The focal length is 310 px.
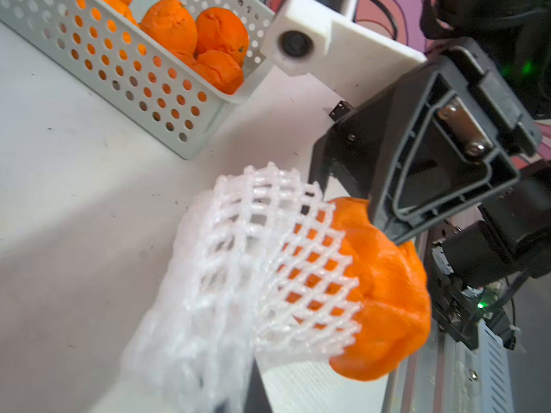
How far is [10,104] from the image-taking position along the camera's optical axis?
0.208 meters

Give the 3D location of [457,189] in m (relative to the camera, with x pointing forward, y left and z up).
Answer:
(0.165, -0.085, 0.008)

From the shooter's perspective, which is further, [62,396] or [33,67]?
[33,67]

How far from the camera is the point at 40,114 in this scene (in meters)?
0.219

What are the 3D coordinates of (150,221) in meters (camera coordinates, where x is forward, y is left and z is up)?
(0.229, 0.096, -0.011)

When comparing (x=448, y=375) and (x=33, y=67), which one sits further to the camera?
(x=448, y=375)

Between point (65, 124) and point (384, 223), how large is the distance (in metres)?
0.241

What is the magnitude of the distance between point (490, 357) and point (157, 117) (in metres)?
0.416

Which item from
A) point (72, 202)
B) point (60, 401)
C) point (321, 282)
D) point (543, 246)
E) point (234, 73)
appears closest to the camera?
point (321, 282)

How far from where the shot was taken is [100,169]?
227 mm

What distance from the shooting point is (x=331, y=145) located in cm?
21.5

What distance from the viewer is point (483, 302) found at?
1.372 ft

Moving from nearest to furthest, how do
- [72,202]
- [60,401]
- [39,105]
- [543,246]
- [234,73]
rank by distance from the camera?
1. [60,401]
2. [72,202]
3. [39,105]
4. [234,73]
5. [543,246]

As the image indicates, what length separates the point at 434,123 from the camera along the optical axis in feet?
0.544

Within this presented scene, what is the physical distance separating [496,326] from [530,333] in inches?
3.02

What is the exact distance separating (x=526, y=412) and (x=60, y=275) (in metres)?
0.447

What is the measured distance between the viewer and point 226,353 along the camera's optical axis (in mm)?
78

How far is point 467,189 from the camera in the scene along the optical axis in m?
0.166

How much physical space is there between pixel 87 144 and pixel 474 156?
0.256m

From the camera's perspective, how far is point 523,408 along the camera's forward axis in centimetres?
37.1

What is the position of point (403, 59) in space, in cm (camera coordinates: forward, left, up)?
(18.3, -7.0, 7.8)

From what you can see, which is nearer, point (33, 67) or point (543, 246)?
point (33, 67)

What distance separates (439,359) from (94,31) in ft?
1.374
